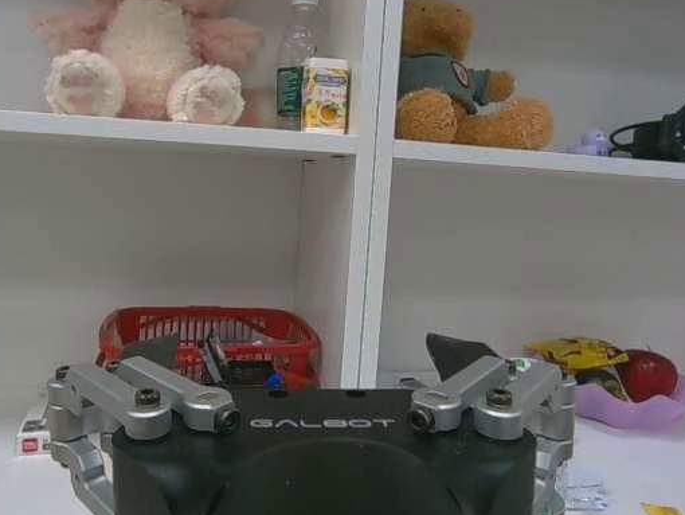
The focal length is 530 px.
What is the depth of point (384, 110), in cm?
52.0
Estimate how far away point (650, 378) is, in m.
0.726
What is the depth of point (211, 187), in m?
0.730
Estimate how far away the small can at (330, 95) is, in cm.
55.4
